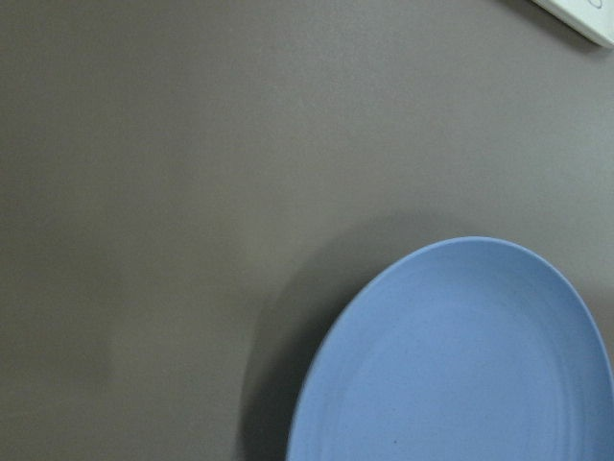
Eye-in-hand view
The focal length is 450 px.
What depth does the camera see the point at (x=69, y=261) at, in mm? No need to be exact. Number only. 184
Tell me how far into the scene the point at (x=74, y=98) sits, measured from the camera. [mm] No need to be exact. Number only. 190
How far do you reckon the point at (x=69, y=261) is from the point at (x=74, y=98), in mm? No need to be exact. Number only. 69
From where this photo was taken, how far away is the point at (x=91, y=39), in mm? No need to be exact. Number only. 195
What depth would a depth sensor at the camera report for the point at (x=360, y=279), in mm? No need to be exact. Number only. 241
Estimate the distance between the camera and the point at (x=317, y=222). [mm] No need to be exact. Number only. 233
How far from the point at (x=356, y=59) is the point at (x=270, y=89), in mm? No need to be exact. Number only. 58
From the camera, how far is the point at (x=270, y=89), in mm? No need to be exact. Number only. 228
